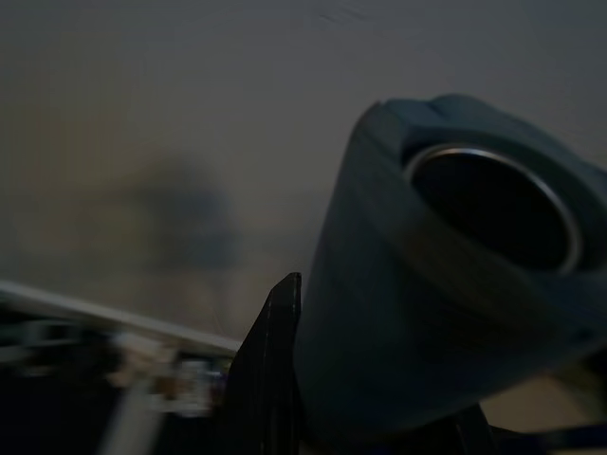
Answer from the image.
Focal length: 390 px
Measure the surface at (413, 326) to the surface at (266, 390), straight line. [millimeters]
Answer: around 28 mm
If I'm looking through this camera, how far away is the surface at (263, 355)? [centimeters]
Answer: around 7.2 cm
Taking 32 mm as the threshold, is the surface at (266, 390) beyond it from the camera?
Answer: yes
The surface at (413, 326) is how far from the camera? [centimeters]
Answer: around 6.1 cm
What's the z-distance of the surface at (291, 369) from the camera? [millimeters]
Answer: around 69 mm
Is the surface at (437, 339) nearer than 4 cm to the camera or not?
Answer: no
